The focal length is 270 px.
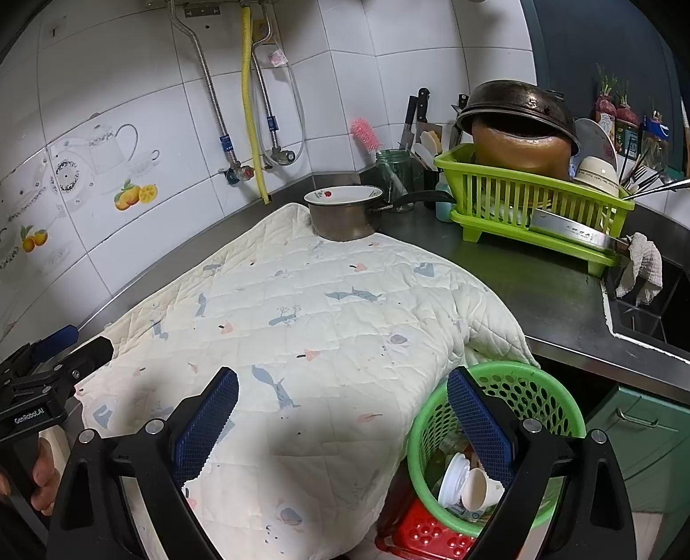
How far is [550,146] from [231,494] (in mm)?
681

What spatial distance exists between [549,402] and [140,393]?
0.675 metres

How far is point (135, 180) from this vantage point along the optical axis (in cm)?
40.9

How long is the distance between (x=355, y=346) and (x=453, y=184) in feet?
1.227

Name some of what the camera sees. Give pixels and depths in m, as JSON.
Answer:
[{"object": "green basket", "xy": [559, 408], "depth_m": 0.291}]

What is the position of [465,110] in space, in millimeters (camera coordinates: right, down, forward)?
(239, -338, 429)

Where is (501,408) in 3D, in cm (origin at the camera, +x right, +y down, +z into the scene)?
(5.5, 4.4, 7.7)

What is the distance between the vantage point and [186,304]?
52.2 centimetres

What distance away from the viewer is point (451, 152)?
21.61 inches

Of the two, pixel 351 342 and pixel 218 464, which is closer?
pixel 218 464

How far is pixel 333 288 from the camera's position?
1.589 ft

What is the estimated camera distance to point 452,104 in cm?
62.9

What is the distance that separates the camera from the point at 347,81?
0.595 m

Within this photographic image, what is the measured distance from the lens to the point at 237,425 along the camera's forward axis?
11.35 inches

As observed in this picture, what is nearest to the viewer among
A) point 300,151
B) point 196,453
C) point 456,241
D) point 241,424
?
point 196,453

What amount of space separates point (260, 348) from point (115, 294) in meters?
0.352

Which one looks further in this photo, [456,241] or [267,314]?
[456,241]

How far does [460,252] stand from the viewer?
1.724 ft
